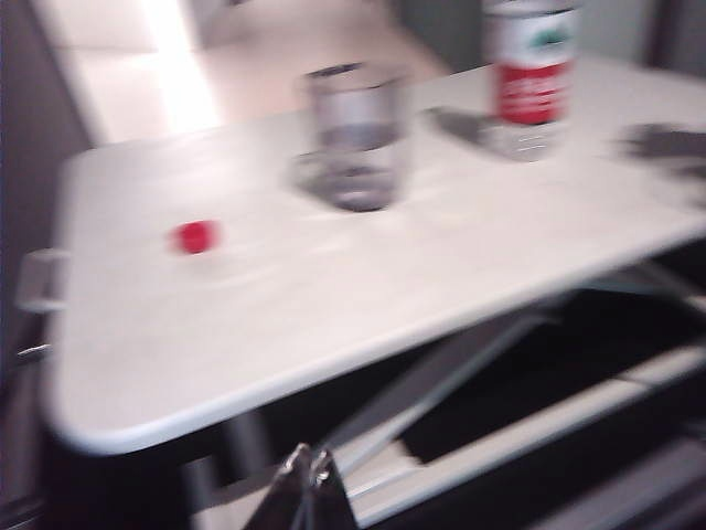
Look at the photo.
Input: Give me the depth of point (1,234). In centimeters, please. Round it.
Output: 138 cm
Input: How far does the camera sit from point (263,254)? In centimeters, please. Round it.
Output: 39 cm
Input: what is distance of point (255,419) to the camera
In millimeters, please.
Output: 539 mm
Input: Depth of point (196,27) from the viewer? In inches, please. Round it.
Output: 214 in
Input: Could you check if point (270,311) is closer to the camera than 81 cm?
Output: Yes
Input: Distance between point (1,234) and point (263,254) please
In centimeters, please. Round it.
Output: 135 cm
